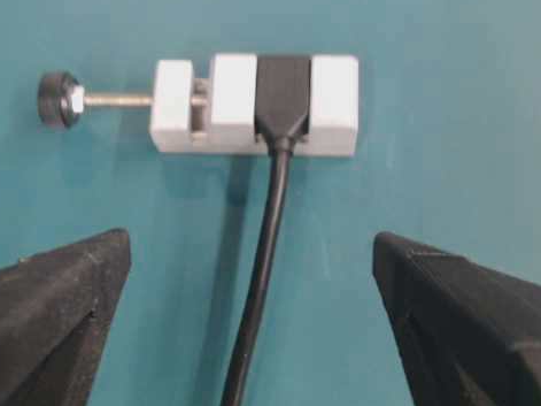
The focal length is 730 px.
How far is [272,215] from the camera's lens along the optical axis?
212 millimetres

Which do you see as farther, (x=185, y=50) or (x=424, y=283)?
(x=185, y=50)

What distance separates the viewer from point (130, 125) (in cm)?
24.3

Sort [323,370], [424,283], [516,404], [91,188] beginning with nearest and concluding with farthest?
[516,404], [424,283], [323,370], [91,188]

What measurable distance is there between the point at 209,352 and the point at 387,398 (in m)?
0.053

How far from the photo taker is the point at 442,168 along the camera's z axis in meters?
0.237

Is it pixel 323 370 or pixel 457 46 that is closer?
pixel 323 370

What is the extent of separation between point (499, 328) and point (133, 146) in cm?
16.1

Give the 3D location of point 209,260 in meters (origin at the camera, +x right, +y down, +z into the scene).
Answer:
(-0.019, 0.018, 0.227)

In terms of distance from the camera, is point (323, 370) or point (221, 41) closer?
point (323, 370)

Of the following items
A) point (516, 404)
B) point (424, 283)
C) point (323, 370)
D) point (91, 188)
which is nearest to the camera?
point (516, 404)

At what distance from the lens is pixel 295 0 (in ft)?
0.854

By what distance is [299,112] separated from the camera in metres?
0.220

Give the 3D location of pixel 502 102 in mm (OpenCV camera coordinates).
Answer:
(76, -33, 244)

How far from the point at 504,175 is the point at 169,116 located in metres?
0.107

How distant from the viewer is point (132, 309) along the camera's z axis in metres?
0.221

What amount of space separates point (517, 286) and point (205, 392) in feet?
0.381

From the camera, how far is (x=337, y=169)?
23.7cm

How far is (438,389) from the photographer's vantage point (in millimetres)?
133

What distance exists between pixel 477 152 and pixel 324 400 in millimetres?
93

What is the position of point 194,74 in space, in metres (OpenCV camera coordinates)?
(-0.026, -0.044, 0.250)

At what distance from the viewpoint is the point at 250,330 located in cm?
20.3
